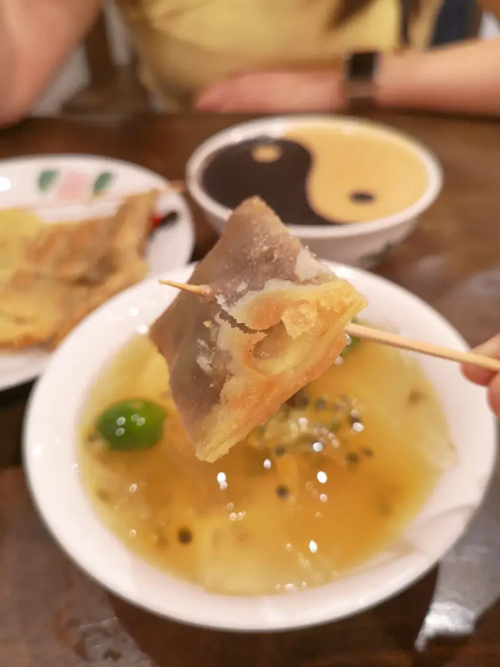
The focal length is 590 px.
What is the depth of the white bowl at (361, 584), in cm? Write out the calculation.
Opposite edges: (23, 448), (496, 448)
True size: about 14.5 cm
Size in pixels = 496 - 23 = 473 px
Depth = focal length * true size / size in pixels = 590 * 14.5 / 473 = 18.1 cm
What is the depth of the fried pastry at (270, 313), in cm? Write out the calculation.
Opposite edges: (358, 293), (199, 459)
True size: about 6.2 cm
Size in pixels = sqrt((358 - 199)^2 + (459 - 293)^2) = 230 px
Depth = focal length * true size / size in pixels = 590 * 6.2 / 230 = 15.9 cm
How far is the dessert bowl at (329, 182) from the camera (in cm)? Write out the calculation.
Opposite edges: (192, 153), (424, 211)
True size: about 12.8 cm
Size in pixels = sqrt((424 - 192)^2 + (211 - 153)^2) = 239 px
Depth = focal length * true size / size in pixels = 590 * 12.8 / 239 = 31.6 cm
